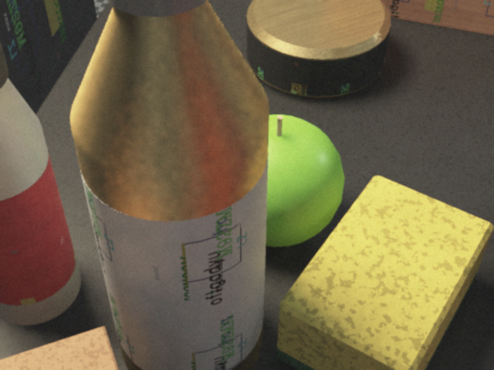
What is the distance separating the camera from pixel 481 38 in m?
0.477

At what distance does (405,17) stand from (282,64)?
117 millimetres

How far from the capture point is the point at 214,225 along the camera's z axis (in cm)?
22.8

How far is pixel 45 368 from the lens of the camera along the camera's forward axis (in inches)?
9.16

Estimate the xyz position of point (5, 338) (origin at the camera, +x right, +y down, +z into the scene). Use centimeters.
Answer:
(-10.4, 6.6, 32.0)

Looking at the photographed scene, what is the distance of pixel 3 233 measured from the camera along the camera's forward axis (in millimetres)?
281

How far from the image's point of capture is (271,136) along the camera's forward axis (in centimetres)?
32.5

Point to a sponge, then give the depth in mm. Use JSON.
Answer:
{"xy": [382, 284], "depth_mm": 293}

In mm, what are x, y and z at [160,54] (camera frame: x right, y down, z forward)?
(-23, -35, 196)

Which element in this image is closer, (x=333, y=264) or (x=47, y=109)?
(x=333, y=264)

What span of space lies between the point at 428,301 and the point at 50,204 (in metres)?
0.152

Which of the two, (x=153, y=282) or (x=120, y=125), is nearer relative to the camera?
(x=120, y=125)

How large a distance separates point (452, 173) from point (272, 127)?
0.116m

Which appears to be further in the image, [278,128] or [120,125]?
[278,128]

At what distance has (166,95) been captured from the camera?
0.657 feet

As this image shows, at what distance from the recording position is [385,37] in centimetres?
42.5

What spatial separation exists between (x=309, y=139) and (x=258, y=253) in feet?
0.274

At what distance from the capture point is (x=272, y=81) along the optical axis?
1.418 feet
